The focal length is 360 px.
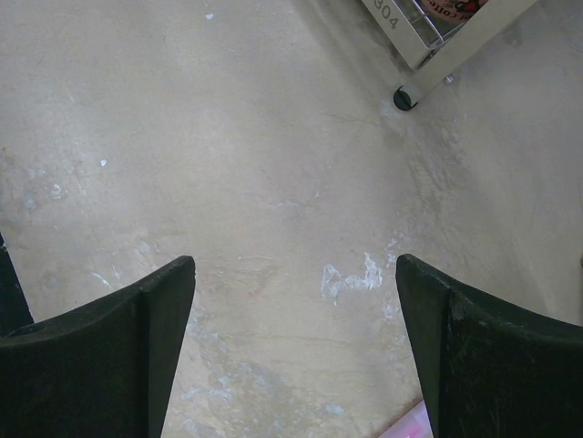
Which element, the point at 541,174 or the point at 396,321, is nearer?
the point at 396,321

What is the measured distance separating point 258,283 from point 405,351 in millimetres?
150

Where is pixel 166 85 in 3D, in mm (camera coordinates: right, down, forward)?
(-118, -124, 320)

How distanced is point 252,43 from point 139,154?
146mm

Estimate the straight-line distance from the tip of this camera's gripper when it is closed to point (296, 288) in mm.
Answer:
177

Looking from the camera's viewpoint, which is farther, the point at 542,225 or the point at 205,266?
the point at 542,225

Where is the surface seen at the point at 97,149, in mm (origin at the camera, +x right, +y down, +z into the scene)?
(-175, -65, 309)

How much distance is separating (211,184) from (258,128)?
0.067m

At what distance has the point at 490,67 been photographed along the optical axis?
35.9 cm

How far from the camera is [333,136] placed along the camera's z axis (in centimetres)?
33.5

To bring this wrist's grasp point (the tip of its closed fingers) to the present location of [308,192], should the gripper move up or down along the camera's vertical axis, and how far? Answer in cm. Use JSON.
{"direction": "up", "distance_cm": 4.4}

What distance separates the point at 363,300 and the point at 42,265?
28.0cm

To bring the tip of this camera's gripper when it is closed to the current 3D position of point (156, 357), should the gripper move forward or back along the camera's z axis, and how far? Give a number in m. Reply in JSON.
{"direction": "back", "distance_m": 0.041}

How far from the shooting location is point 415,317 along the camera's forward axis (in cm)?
12.6

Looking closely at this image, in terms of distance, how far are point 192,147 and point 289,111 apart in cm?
9.4

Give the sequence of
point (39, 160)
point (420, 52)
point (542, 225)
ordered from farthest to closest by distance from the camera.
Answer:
point (542, 225), point (39, 160), point (420, 52)

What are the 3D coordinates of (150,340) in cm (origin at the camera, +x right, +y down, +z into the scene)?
(-4.3, 3.4, 10.5)

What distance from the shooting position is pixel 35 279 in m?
0.297

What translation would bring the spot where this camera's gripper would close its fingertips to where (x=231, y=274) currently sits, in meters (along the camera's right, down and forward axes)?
(-0.057, 0.028, 0.166)

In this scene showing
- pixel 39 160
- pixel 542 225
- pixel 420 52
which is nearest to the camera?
pixel 420 52

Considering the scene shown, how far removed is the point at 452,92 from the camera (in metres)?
0.352

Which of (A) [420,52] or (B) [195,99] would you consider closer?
(A) [420,52]

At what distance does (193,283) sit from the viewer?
15.0 centimetres

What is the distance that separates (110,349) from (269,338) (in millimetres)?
244

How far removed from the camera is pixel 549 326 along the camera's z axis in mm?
74

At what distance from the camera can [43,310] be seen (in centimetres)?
29.6

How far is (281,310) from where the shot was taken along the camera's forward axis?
1.045ft
